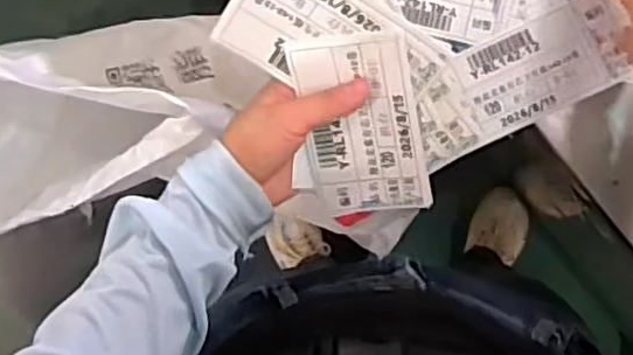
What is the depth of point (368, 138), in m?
0.491
